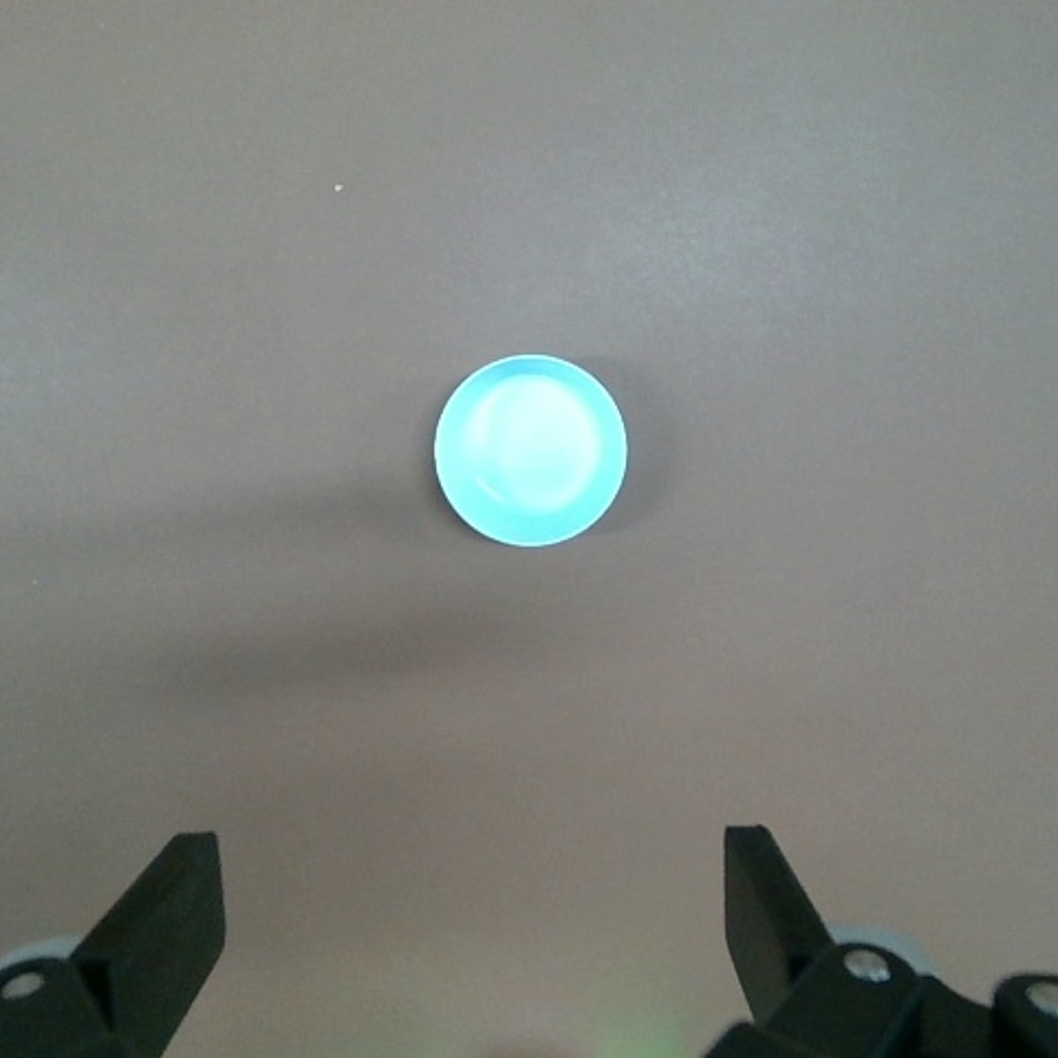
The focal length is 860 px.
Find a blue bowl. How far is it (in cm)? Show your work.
Location: (532, 439)
Edges: (530, 355), (530, 545)
Apparent span = 545 − 355 = 190 px
Actual span ≈ 12.3 cm
Distance from the camera = focal length × actual span ÷ apparent span = 860 × 12.3 ÷ 190 = 55.7 cm
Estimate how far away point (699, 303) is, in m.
0.557
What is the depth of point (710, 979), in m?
0.655
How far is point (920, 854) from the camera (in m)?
0.630
